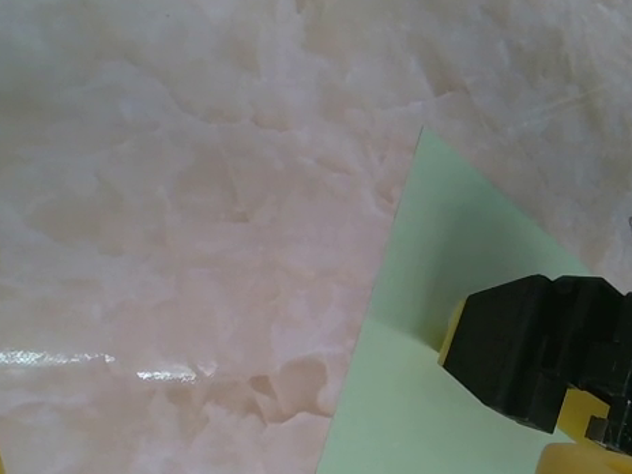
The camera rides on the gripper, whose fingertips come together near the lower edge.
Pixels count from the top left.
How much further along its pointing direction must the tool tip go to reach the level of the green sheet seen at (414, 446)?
132 millimetres

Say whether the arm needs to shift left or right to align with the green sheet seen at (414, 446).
Right

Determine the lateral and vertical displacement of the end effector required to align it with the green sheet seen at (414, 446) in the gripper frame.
Right 73 millimetres; down 124 millimetres

